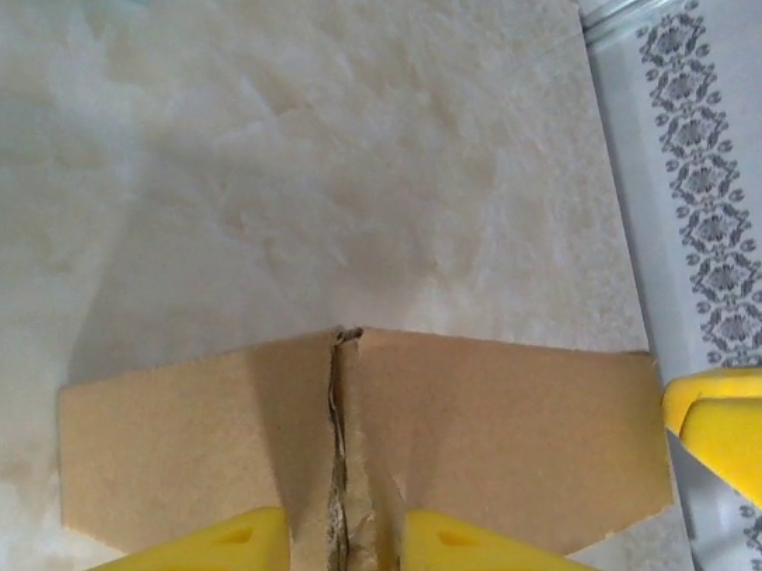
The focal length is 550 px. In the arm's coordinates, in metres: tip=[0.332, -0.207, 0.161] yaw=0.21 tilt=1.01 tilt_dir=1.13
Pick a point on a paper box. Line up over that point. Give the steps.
Paper box: pixel (503, 428)
Where the gripper would land: (344, 537)
Error right in the image ≈ 0.042 m
Error up in the image ≈ 0.022 m
Image right, in the arm's axes = (cos(yaw), sin(yaw)) = (cos(0.21), sin(0.21)) = (0.978, 0.208)
Image up, in the arm's axes = (-sin(yaw), cos(yaw)) = (-0.208, 0.978)
Move = error right * image right + error up * image up = 0.042 * (0.978, 0.208) + 0.022 * (-0.208, 0.978) = (0.037, 0.030) m
Target = tip + move = (0.332, -0.207) + (0.037, 0.030) = (0.369, -0.177) m
Length of the move = sqrt(0.037^2 + 0.030^2) = 0.048 m
Lined up before the move (within 0.02 m)? 0.048 >= 0.02, so no
